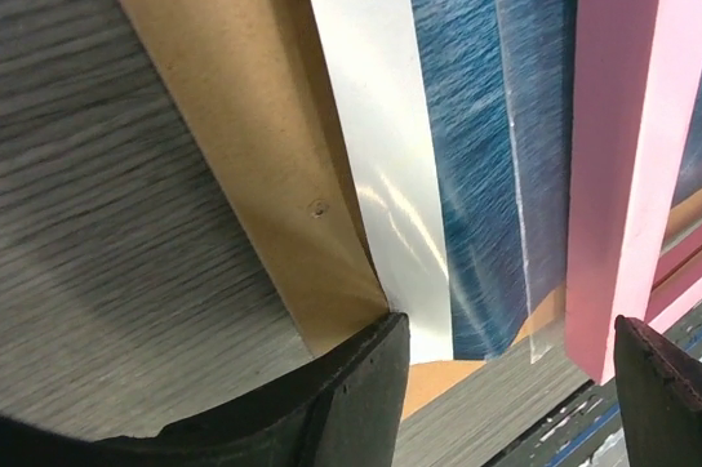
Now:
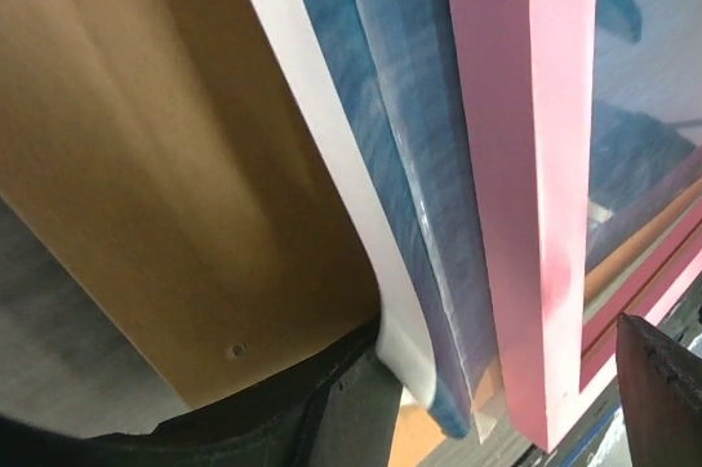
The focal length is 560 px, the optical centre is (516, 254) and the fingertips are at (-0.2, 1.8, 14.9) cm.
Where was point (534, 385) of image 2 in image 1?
[599, 314]
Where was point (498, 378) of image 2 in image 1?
[561, 302]
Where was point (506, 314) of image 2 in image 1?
[581, 237]
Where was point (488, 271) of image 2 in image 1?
[570, 196]
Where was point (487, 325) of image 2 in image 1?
[559, 246]
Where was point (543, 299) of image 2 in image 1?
[626, 226]
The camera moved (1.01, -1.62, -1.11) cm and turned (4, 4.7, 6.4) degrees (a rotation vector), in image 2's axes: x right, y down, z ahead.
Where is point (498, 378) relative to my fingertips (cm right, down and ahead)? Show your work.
Same point in image 1: (561, 302)
Lens distortion: small
Corrected for the turn = (561, 302) rotated by (-4, -4.7, -6.4) degrees = (523, 339)
Parallax in y = 339 − 378 = -39 px
Pixels from centre = 339 − 254 = 85 px
Depth = (focal length × move down − pixels from centre × move ahead) / parallax = (560 × (-1.62) − 85 × (-1.11)) / (-39) = (-907.2 − (-94.35)) / (-39) = -812.85 / (-39) = 20.8 cm
Right of the camera = (x − centre x) × depth / focal length = (498 − 516) × 20.8 / 560 = -0.7 cm
Down from the camera = (y − centre y) × depth / focal length = (378 − 254) × 20.8 / 560 = 4.6 cm
From the fingertips = (right, down, depth) − fingertips = (-0.7, 4.6, 20.8) − (-0.2, 1.8, 14.9) = (-0.5, 2.8, 5.9) cm
Between the fingers? no
